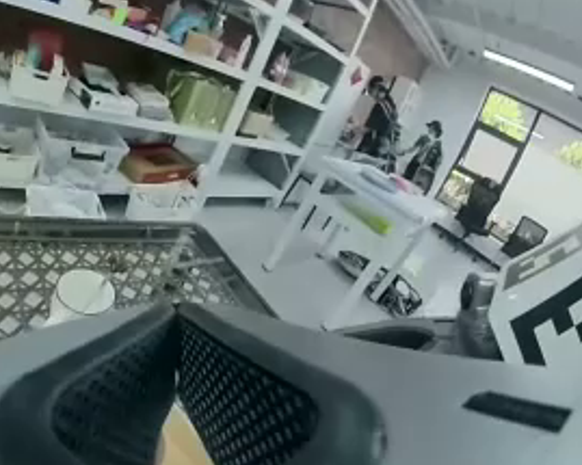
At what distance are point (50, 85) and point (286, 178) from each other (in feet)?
7.109

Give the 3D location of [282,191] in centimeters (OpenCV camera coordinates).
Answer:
(-6.8, -35.5, 292.9)

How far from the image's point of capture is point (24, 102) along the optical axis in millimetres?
922

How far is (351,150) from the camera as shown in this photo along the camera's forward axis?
12.020ft

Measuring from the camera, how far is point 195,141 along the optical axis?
2528mm

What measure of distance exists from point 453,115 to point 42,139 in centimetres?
626.8

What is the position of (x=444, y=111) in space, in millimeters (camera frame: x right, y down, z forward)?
(2822, -1969, 5697)

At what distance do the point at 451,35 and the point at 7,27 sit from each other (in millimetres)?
5987

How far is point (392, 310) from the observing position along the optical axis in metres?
2.416

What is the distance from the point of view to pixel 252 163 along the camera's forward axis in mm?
3113

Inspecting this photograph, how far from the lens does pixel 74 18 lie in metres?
0.895

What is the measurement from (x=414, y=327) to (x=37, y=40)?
5.322 ft

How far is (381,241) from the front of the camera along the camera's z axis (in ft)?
5.734

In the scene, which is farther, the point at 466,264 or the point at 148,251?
the point at 466,264

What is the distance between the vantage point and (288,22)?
1744mm

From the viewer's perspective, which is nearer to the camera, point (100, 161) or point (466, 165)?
point (100, 161)

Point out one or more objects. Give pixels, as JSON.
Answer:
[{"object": "container", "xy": [184, 463]}]

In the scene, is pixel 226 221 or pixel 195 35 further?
pixel 226 221
